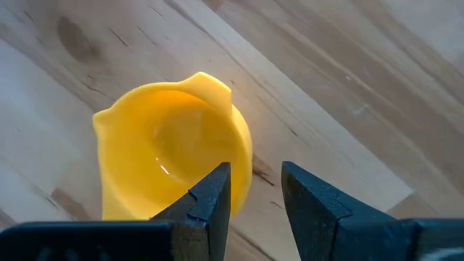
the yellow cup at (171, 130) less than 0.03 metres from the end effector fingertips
No.

